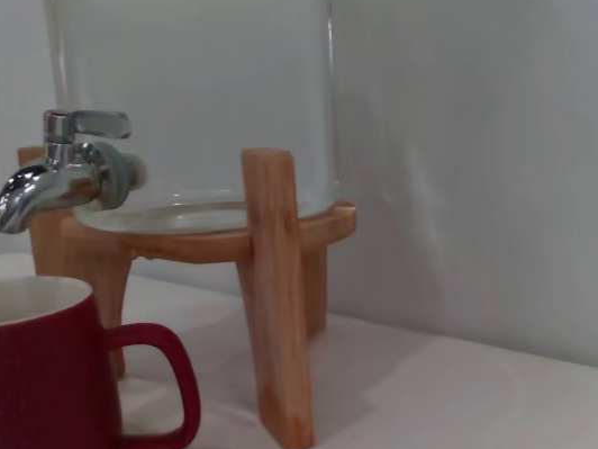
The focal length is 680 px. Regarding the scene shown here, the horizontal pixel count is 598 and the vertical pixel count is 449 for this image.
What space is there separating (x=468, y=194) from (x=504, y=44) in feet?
0.33

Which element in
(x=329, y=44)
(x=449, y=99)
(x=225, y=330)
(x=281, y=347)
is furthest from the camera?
(x=225, y=330)

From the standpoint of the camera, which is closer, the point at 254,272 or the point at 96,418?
the point at 96,418

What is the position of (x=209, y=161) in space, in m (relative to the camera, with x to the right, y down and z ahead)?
(-0.044, -0.031, 0.339)

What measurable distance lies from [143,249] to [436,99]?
22.3cm

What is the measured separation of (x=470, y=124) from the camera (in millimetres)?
443

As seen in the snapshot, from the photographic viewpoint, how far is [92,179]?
0.33 meters

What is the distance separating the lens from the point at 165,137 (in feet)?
1.11

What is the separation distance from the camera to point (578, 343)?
0.43 metres

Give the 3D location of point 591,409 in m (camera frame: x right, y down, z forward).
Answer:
(0.161, 0.101, 0.371)

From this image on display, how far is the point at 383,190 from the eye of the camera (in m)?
0.50

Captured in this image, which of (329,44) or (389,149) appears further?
(389,149)

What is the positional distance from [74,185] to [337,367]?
0.678 feet

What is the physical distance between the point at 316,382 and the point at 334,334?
85 mm

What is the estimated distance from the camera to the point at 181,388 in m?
0.30

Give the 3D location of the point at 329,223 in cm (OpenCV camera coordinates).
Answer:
(1.7, -0.1, 36.5)

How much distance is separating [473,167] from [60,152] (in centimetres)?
25.9

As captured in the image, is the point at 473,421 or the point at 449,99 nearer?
the point at 473,421

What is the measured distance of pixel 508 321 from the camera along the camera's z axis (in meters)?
0.46

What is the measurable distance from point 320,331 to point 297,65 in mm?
229

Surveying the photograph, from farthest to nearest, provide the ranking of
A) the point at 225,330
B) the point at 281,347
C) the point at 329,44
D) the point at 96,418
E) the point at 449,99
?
the point at 225,330
the point at 449,99
the point at 329,44
the point at 281,347
the point at 96,418

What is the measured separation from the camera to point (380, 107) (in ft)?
1.58

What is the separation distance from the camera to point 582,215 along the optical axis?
41.2 cm
